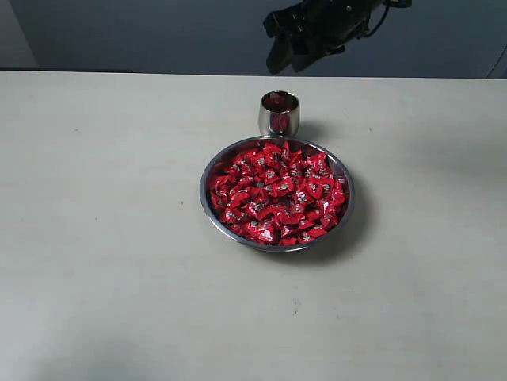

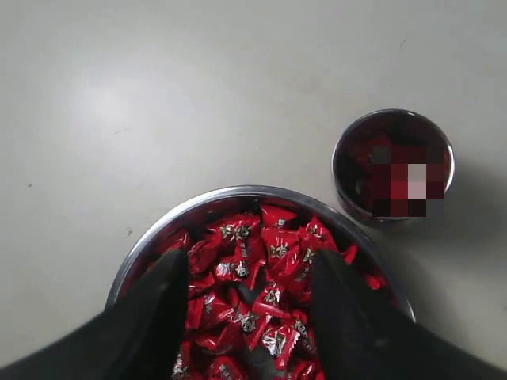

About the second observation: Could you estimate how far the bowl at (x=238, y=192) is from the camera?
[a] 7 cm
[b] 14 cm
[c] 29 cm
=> [c] 29 cm
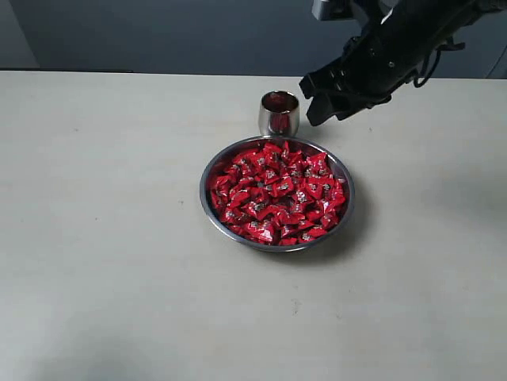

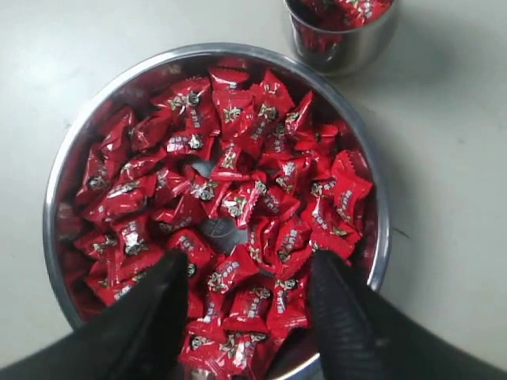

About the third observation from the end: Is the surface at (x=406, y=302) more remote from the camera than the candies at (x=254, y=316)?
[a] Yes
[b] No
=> [b] No
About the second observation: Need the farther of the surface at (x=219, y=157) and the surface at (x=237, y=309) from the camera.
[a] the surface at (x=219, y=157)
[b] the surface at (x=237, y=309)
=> [a] the surface at (x=219, y=157)
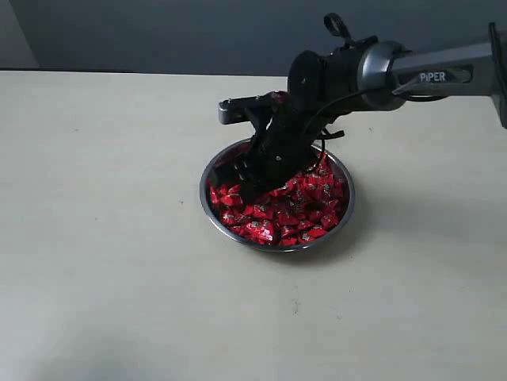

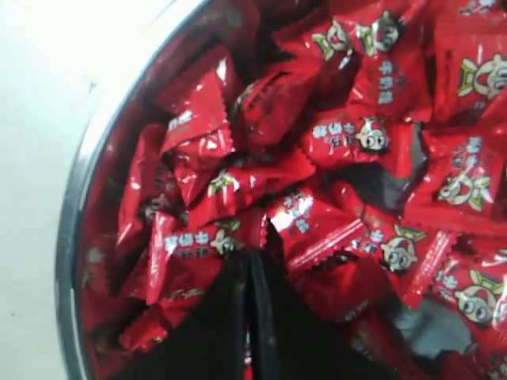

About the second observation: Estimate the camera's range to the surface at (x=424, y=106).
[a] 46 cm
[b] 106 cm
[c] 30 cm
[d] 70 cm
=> [c] 30 cm
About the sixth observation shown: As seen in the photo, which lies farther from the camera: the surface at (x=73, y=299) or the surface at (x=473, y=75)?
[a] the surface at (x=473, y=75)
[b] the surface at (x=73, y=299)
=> [b] the surface at (x=73, y=299)
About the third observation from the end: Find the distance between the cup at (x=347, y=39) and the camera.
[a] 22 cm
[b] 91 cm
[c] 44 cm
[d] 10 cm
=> [a] 22 cm
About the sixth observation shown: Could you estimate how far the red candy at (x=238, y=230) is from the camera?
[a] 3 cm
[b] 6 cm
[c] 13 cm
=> [c] 13 cm
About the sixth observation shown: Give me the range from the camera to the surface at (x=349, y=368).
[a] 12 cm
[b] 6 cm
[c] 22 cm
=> [b] 6 cm
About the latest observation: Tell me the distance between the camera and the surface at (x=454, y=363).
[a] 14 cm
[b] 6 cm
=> [a] 14 cm
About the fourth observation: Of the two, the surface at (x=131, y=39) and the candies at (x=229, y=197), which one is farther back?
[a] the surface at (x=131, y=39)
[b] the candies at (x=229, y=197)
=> [a] the surface at (x=131, y=39)
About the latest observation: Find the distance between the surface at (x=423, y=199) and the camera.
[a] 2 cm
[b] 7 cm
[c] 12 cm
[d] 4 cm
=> [c] 12 cm
